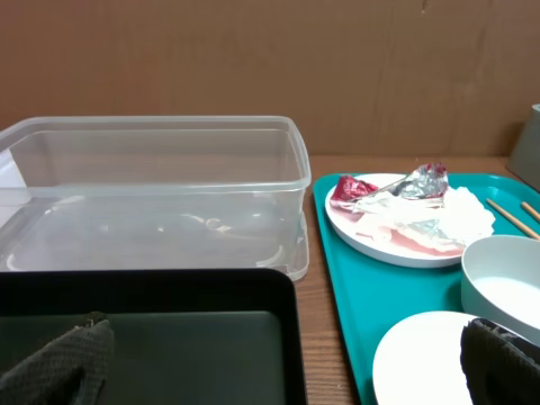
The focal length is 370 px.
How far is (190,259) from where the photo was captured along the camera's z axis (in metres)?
0.340

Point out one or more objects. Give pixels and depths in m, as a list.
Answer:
- plate (375,243): 0.364 m

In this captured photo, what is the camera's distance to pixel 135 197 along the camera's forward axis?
29.8 centimetres

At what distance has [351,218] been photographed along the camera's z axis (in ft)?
1.303

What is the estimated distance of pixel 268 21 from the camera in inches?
20.53

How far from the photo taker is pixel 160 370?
0.267 meters

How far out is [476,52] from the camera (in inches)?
21.16

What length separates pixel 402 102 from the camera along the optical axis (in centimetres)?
57.8

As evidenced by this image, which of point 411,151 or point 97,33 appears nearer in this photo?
point 97,33

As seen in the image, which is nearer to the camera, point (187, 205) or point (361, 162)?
point (187, 205)

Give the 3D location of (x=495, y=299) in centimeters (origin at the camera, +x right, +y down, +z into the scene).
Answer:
(20.3, 8.8, 31.6)

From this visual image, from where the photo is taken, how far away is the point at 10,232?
1.060 feet

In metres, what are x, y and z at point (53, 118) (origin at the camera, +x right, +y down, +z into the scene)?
(-0.254, -0.099, 0.441)

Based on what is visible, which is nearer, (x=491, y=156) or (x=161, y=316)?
(x=161, y=316)

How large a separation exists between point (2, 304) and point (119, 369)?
121mm

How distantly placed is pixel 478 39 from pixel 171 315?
565 millimetres

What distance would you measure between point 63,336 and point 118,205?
242 mm

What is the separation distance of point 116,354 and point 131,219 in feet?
0.350
